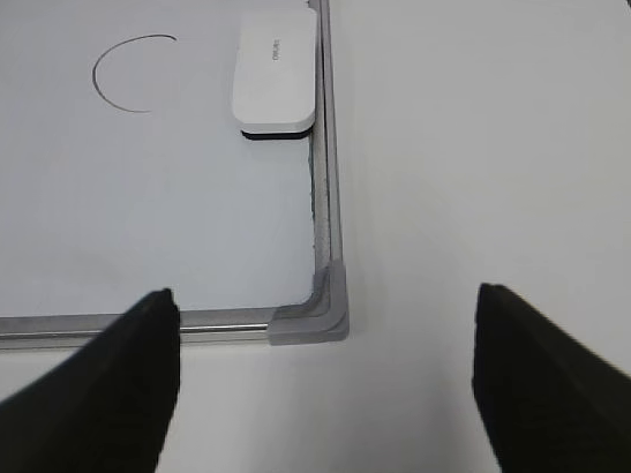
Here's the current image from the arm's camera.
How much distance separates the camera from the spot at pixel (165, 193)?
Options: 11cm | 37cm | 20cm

37cm

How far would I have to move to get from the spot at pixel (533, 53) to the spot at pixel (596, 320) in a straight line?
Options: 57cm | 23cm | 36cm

23cm

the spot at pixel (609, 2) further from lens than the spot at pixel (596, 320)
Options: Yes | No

Yes

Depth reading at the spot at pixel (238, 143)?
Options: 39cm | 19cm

39cm

